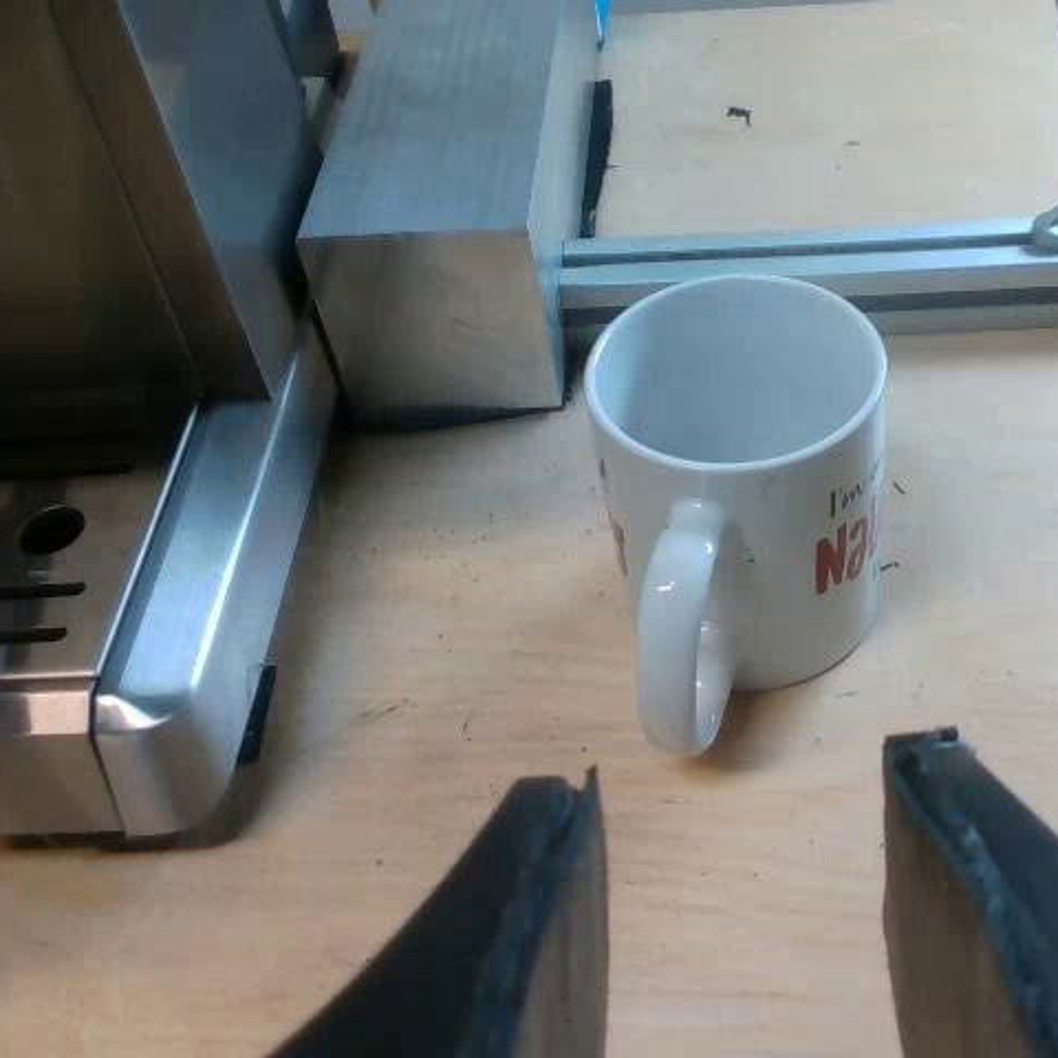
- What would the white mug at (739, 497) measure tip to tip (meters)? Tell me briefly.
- Estimated 0.120 m.
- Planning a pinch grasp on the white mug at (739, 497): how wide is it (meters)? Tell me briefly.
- Close to 0.076 m.
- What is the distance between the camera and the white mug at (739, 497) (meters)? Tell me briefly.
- 0.339 m or so.
